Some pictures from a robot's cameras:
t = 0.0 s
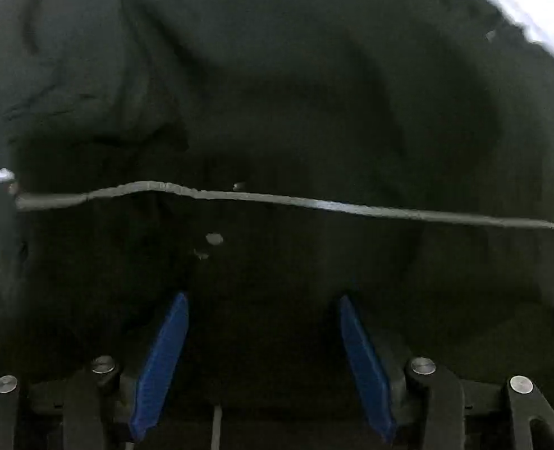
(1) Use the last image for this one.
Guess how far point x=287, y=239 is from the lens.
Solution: 12.9 centimetres.
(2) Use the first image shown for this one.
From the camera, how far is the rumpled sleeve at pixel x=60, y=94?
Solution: 11.7 centimetres.
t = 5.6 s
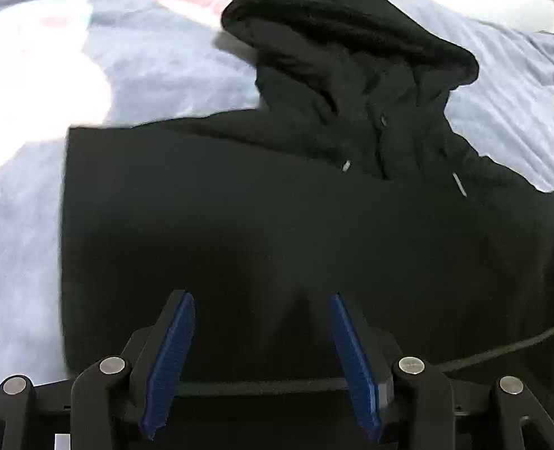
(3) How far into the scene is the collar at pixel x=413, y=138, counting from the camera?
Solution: 31.3 centimetres.
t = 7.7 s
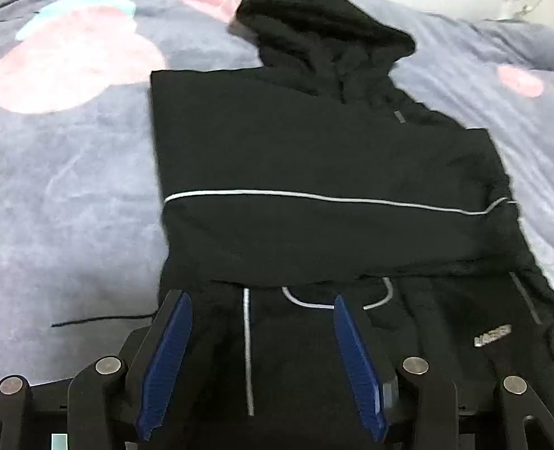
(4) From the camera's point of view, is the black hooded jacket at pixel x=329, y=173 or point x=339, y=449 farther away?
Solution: The black hooded jacket at pixel x=329, y=173.
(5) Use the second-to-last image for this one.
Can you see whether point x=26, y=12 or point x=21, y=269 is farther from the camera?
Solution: Point x=26, y=12.
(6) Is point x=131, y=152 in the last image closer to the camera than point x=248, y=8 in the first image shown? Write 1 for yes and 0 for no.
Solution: 0
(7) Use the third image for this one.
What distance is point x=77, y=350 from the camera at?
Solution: 21.1 centimetres.
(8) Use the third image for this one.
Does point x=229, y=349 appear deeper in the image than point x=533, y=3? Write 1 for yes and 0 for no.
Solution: 0
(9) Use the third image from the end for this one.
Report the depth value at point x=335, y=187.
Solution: 13.6 centimetres.
